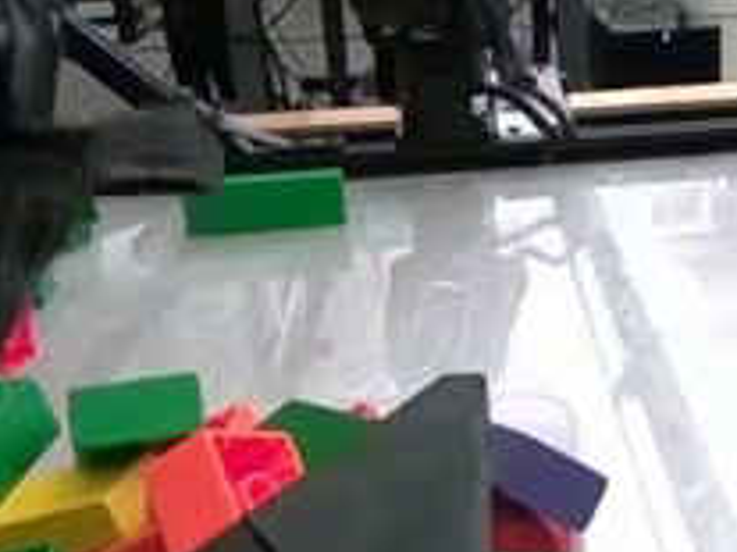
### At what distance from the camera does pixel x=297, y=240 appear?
67.8 cm.

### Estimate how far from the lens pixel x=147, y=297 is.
62.7 cm.

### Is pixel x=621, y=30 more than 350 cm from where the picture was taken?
Nope.

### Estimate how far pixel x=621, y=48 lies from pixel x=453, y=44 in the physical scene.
160.2 cm.

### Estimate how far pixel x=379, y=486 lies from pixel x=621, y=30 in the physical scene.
228.6 cm.

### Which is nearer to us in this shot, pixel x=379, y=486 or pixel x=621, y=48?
Pixel x=379, y=486.

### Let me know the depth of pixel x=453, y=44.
73.6 cm.

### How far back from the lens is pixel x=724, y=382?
46.8 cm.

